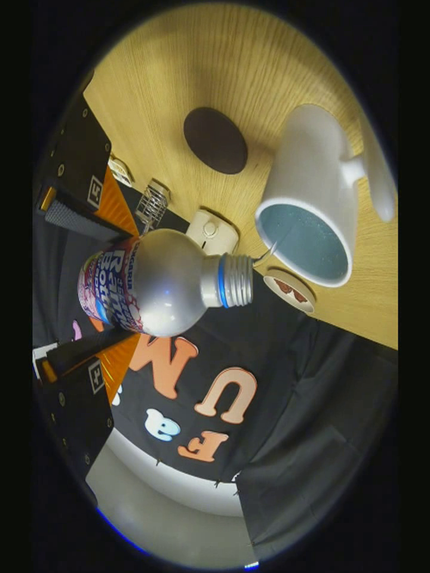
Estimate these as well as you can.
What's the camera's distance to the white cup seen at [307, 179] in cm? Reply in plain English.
The depth of the white cup seen at [307, 179] is 7.0 centimeters.
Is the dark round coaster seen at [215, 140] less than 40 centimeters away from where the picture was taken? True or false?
true
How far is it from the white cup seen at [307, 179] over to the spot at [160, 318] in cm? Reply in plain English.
Straight-line distance, the white cup seen at [307, 179] to the spot at [160, 318]: 10.9 centimeters.
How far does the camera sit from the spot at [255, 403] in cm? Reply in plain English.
The camera sees the spot at [255, 403] at a depth of 75.5 centimeters.
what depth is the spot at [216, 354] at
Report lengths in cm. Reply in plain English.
From the lens, the spot at [216, 354] is about 76.5 centimeters away.
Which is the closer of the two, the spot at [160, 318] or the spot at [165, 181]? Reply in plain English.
Out of the spot at [160, 318] and the spot at [165, 181], closest to the camera is the spot at [160, 318].
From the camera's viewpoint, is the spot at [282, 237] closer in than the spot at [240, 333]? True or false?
true
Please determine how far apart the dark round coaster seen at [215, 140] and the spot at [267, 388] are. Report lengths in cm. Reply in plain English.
The dark round coaster seen at [215, 140] and the spot at [267, 388] are 89.4 centimeters apart.
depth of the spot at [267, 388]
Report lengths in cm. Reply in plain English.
The camera sees the spot at [267, 388] at a depth of 76.1 centimeters.
